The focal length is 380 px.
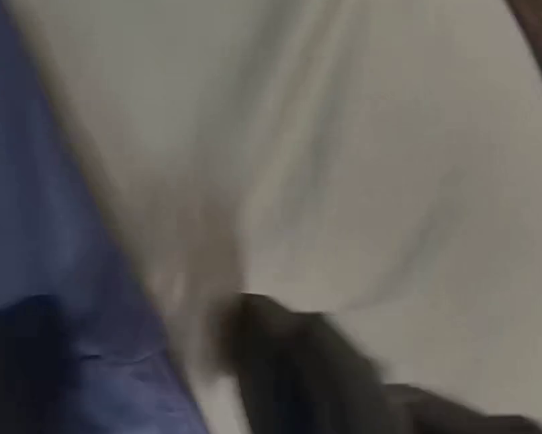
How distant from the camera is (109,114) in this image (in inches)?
3.98

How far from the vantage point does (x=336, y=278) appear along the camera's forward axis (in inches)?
4.99

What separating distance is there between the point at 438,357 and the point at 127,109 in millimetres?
148

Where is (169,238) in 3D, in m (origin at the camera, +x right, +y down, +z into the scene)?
(-0.028, 0.006, 0.106)

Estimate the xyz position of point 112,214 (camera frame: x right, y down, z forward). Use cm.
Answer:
(-4.4, 0.0, 10.0)

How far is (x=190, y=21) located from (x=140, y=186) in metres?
0.058

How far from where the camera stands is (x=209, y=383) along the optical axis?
0.358ft

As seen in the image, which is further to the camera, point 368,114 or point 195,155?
point 368,114

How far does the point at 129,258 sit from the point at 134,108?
4.4 cm

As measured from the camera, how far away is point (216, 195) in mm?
112

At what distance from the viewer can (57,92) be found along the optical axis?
0.095 metres

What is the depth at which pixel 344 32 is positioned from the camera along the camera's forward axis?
13.7cm

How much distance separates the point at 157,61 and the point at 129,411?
107 millimetres

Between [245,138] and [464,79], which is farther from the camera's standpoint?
[464,79]

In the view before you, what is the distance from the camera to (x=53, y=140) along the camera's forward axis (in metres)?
0.094

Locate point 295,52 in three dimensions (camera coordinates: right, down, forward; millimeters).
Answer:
(11, -56, 127)

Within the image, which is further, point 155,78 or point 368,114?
point 368,114

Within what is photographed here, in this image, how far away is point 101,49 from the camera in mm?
101

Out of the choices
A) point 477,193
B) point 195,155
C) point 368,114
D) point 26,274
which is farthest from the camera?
point 477,193

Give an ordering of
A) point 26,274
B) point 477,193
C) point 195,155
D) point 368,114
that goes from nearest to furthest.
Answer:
1. point 26,274
2. point 195,155
3. point 368,114
4. point 477,193

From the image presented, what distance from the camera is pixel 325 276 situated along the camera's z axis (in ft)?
0.410

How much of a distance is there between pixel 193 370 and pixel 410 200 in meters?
0.095
